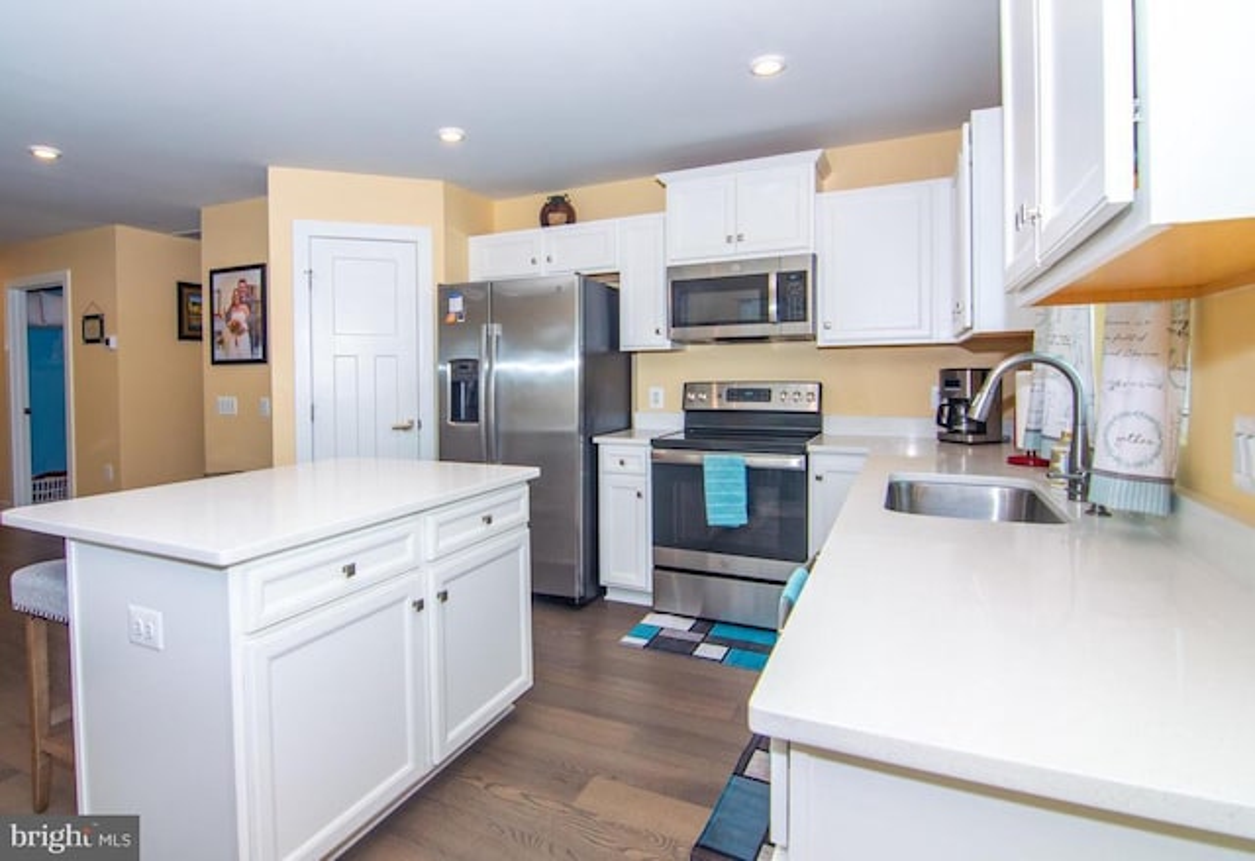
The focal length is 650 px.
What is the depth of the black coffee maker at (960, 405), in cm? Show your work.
Edge pixels: (968, 367), (968, 444)
Real size ≈ 33.4 cm
Apparent size = 444 - 367 = 77 px
Distance from the camera = focal length * real size / apparent size = 650 * 33.4 / 77 = 281.9 cm
